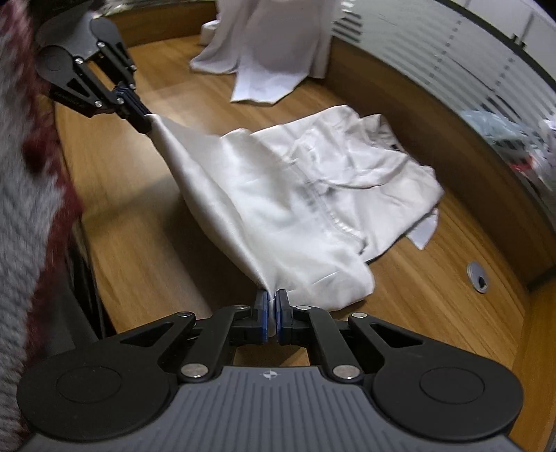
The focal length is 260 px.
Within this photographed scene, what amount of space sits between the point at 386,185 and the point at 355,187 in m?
0.061

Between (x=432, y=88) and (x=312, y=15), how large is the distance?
312mm

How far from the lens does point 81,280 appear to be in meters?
0.227

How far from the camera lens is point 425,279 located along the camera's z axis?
314mm

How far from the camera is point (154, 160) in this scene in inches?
12.83

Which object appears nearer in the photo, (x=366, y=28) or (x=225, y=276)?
(x=225, y=276)

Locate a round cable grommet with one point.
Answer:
(478, 276)

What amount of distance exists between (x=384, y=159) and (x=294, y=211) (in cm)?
24.1

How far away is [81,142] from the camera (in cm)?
32.7

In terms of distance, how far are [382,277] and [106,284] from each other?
325 mm

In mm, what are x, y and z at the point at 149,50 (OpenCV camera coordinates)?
(-353, -534, 544)

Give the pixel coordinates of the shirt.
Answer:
(313, 195)

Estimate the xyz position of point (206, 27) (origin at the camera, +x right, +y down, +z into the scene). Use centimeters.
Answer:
(-18.7, -59.5, 54.6)

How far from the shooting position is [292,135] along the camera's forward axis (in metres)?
0.395

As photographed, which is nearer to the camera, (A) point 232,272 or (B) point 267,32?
(A) point 232,272

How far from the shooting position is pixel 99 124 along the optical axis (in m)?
0.355

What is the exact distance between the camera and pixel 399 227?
1.102 ft

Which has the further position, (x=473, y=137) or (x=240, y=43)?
(x=240, y=43)

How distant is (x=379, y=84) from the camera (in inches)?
17.10
